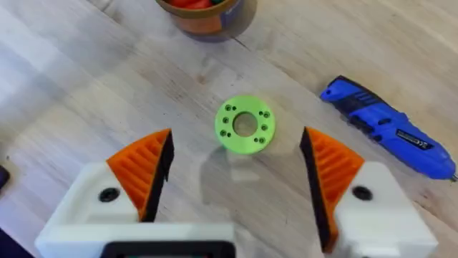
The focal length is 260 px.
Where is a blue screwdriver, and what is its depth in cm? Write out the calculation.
Position in the image: (390, 136)
Opposite edges: (382, 145), (405, 115)
Size in the image = sqrt((405 - 382)^2 + (145 - 115)^2) = 38 px
Actual size: about 5.3 cm
Depth = focal length * actual size / size in the image = 260 * 5.3 / 38 = 36.3 cm
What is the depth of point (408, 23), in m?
0.417
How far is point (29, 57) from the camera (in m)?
0.436
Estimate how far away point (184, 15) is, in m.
0.335
